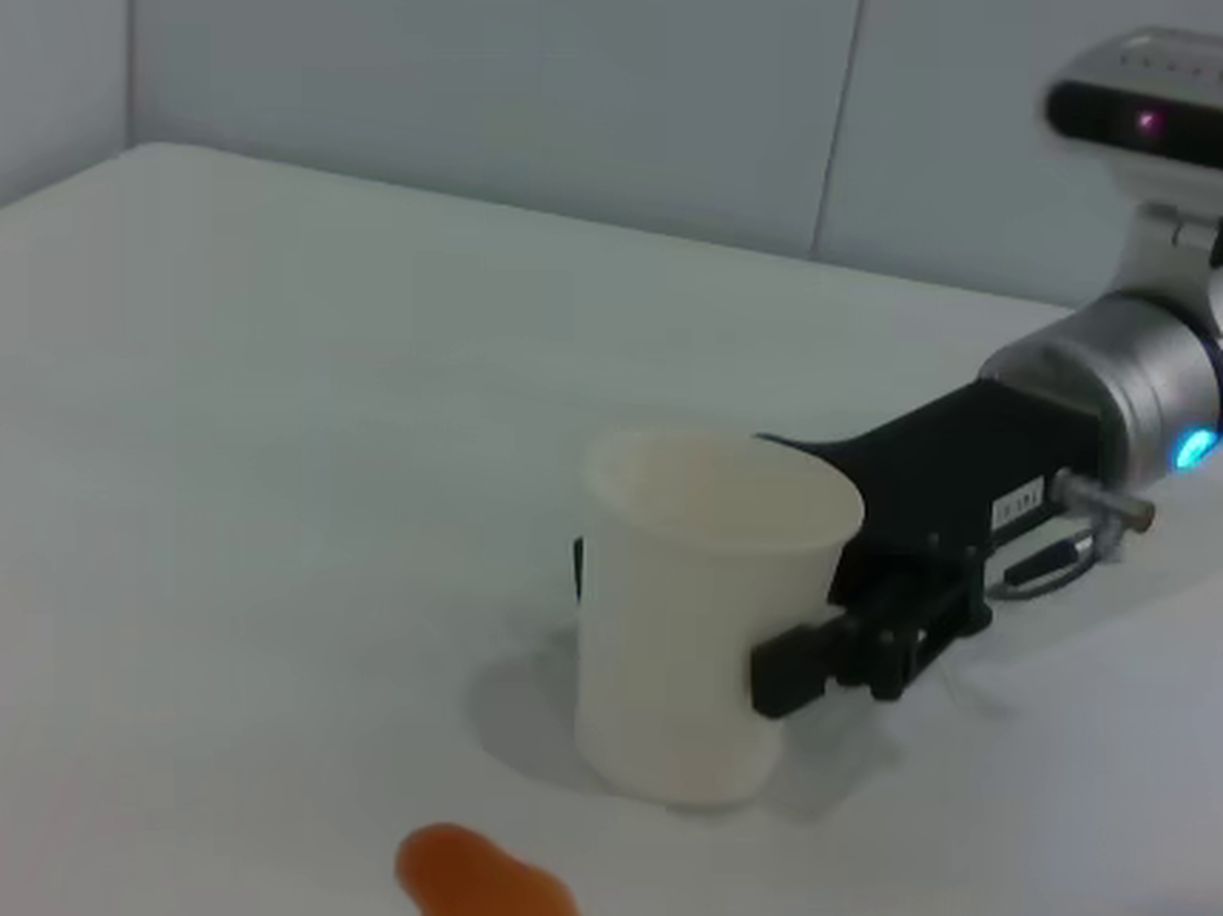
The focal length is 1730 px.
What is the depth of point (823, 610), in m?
0.44
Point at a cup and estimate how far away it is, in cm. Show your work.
Pixel: (698, 624)
Edge pixels: (623, 788), (741, 434)
Apparent span = √((741 - 623)² + (788 - 434)²) = 373 px
True span ≈ 10.0 cm
Distance from the camera = focal length × true span / apparent span = 1730 × 10.0 / 373 = 46.4 cm
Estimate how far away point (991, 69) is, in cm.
84.4
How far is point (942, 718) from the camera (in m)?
0.51
